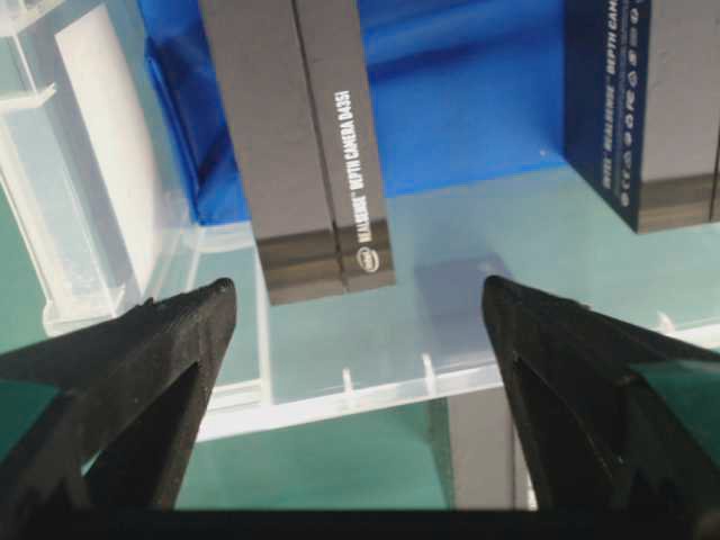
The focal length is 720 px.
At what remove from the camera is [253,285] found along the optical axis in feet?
1.074

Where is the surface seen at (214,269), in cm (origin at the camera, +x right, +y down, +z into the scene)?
(-6.5, 0.2, 34.8)

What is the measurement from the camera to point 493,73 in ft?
1.147

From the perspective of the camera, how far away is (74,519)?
9.2 cm

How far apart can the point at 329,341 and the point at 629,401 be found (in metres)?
0.198

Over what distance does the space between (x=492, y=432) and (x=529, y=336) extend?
259 millimetres

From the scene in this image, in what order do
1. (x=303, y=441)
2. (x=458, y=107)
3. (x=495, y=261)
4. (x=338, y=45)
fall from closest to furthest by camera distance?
(x=338, y=45) < (x=495, y=261) < (x=458, y=107) < (x=303, y=441)

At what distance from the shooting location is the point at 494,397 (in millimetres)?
363

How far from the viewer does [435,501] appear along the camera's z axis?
0.519 meters

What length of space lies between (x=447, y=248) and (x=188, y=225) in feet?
0.410

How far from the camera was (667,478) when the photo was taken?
8.7cm

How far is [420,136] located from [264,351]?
0.142 m

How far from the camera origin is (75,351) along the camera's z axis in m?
0.113

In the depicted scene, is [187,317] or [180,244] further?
[180,244]

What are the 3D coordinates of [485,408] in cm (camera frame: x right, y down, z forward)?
(7.0, 7.4, 36.6)

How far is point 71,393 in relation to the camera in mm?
98

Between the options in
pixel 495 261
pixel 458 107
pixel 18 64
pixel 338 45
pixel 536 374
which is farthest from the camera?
pixel 458 107

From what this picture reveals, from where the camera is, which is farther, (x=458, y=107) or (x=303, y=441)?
(x=303, y=441)

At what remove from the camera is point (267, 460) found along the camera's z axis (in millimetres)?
485

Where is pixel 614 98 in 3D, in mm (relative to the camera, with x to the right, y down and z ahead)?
(110, -69, 295)

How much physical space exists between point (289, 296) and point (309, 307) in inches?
0.66

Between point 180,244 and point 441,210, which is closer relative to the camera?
point 180,244

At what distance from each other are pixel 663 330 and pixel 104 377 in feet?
0.738
